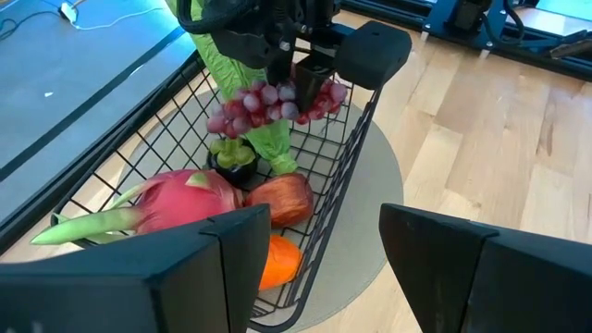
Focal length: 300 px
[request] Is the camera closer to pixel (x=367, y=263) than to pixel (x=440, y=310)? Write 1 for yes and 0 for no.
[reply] 0
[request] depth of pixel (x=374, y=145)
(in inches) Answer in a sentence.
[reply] It's 16.8 inches away.
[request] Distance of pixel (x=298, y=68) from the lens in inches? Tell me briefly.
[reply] Close to 9.3 inches.
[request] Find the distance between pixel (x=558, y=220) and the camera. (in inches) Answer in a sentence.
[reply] It's 14.1 inches away.
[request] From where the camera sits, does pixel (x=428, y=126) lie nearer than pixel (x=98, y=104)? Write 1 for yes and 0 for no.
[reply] 1
